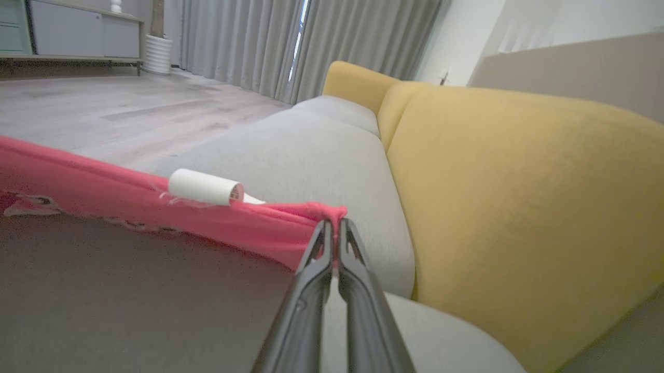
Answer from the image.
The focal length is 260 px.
Question: Say which is nearer to the lens: the point at <164, 83> or the point at <83, 102>.
Answer: point at <83, 102>

Question: I need to know if the point at <386, 45> is closer than 200 centimetres to the camera.
Answer: No.

Question: What's the depth of the point at <211, 286> in this frame (centimetres)? Just the number.
Answer: 25

Question: quick check: the point at <517, 304> or the point at <540, 222> closer to cam?
Answer: point at <540, 222>

